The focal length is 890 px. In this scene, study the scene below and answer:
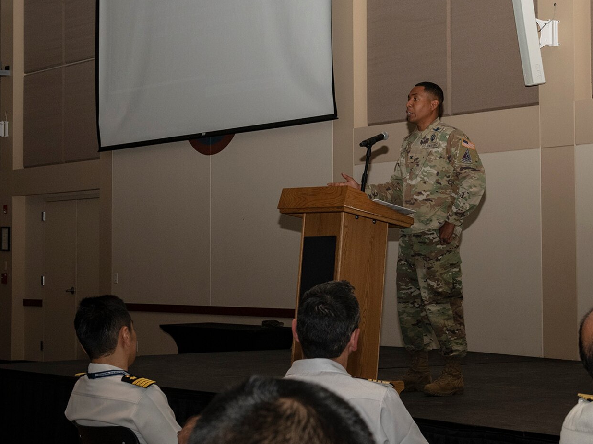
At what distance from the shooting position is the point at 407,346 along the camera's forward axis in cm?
426

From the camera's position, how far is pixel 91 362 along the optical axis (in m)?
2.90

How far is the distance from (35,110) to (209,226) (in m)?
3.10

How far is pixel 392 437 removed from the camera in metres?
2.19

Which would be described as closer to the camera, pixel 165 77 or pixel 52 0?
pixel 165 77

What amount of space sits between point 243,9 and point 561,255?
3.41 metres

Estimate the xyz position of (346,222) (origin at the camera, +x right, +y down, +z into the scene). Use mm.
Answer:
(209, 4, 3730)

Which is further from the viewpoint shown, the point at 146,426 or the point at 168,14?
the point at 168,14

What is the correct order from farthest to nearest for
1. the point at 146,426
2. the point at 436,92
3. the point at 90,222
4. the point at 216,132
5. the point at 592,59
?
the point at 90,222, the point at 216,132, the point at 592,59, the point at 436,92, the point at 146,426

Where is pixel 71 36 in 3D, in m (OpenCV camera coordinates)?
(-2.42, -2.00, 9.55)

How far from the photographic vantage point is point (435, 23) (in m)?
6.72

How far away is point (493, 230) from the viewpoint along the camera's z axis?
20.9 feet

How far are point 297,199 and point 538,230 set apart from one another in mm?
2777

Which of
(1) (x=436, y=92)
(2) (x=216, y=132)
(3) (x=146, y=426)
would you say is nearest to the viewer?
(3) (x=146, y=426)

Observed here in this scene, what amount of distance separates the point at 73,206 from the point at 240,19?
3.37m

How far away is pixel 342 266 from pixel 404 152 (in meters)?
0.80

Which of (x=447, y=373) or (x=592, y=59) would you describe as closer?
(x=447, y=373)

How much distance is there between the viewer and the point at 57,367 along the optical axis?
5813 mm

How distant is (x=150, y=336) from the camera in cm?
861

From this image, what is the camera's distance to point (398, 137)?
6.82 m

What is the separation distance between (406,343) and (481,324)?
93.7 inches

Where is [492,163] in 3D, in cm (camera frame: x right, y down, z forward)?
(139, -41, 637)

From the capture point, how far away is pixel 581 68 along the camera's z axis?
5920 millimetres
